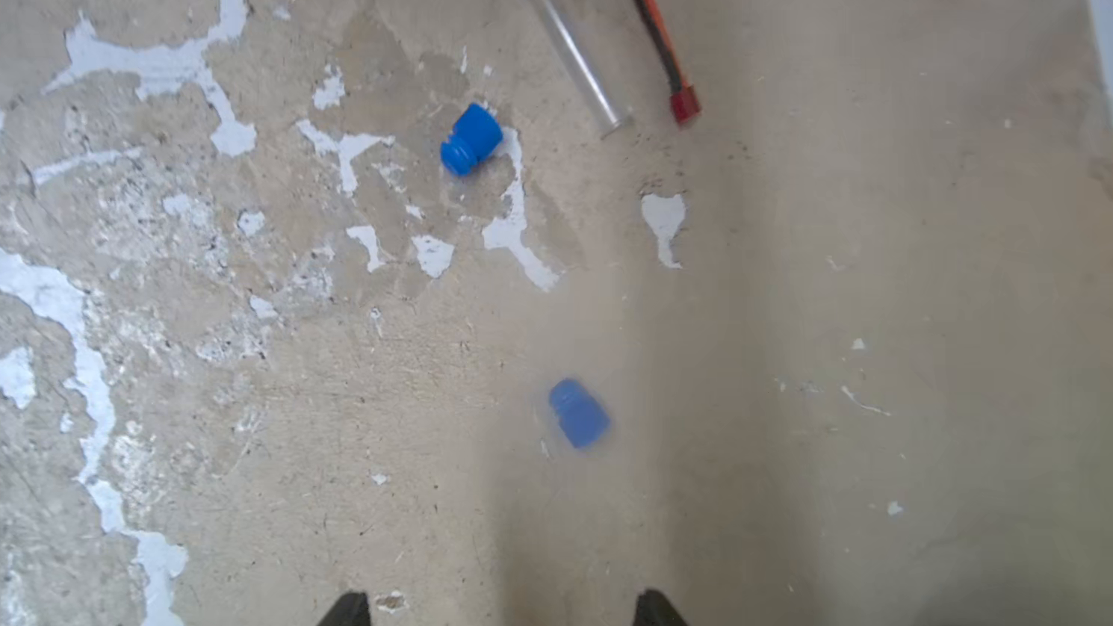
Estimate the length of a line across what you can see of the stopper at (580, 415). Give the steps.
Physical size: about 2.6 cm
Opposite edges: (558, 383), (597, 440)
Size in the image = sqrt((597 - 558)^2 + (440 - 383)^2) = 69 px
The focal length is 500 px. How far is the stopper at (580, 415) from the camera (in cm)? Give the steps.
Depth = focal length * physical size / size in the image = 500 * 2.6 / 69 = 18.8 cm
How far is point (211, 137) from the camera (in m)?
0.164
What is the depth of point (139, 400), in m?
0.152
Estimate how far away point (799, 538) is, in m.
0.213
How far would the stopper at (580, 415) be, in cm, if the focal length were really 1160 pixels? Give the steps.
Depth = focal length * physical size / size in the image = 1160 * 2.6 / 69 = 43.7 cm
